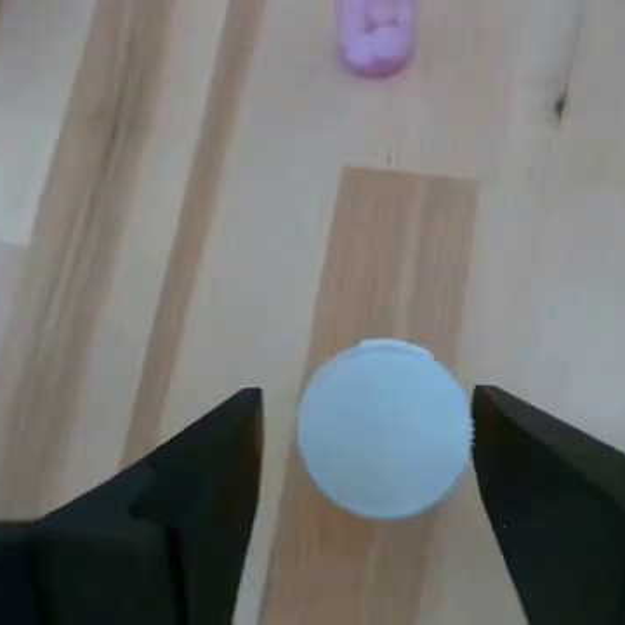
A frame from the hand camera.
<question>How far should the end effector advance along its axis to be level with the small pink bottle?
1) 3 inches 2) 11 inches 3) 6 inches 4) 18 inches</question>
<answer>1</answer>
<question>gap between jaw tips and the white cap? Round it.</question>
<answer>1 inch</answer>
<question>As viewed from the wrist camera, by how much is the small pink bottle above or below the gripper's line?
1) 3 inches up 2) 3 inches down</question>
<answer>1</answer>
